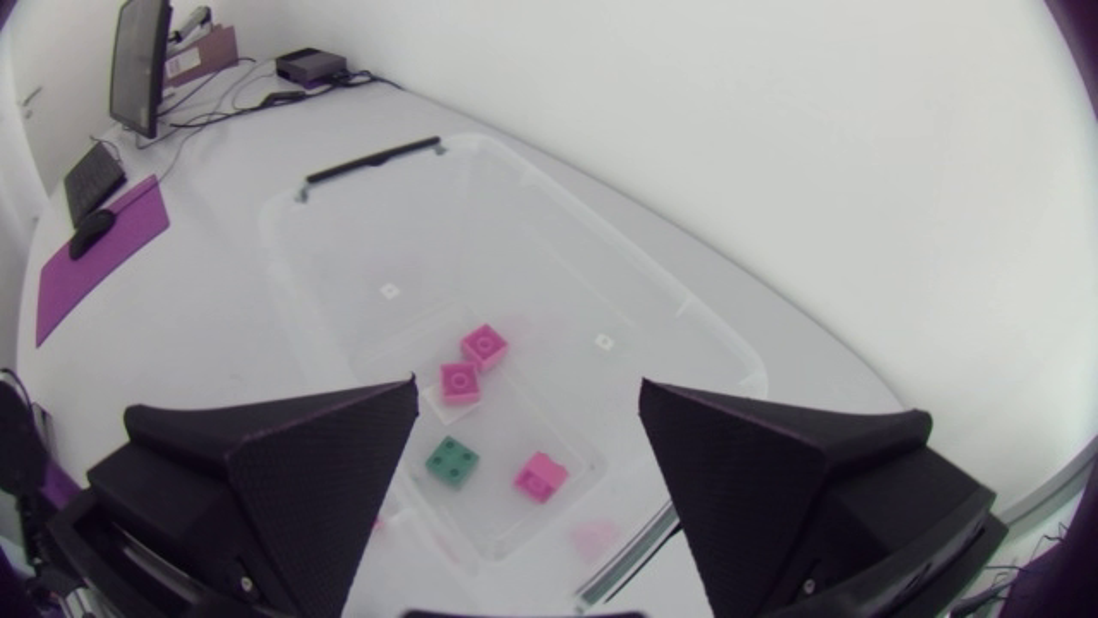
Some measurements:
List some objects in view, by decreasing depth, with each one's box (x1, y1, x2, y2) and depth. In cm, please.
- small black box: [276, 48, 347, 88]; 70.6 cm
- pink toy block: [462, 324, 508, 371]; 35.0 cm
- pink toy block: [441, 362, 480, 405]; 32.5 cm
- clear plastic container: [261, 134, 767, 596]; 31.6 cm
- pink toy block: [513, 451, 568, 503]; 27.7 cm
- green toy block: [425, 436, 479, 489]; 27.3 cm

